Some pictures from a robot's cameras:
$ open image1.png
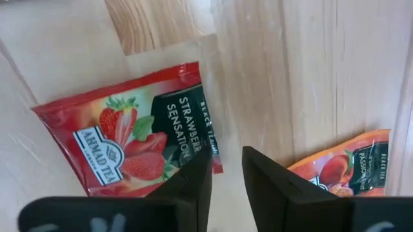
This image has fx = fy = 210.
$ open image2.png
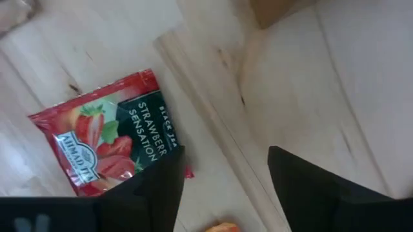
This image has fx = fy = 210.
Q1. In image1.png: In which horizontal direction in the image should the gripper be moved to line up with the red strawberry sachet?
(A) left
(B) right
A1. (A)

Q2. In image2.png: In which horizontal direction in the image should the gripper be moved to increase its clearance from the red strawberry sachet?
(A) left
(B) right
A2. (B)

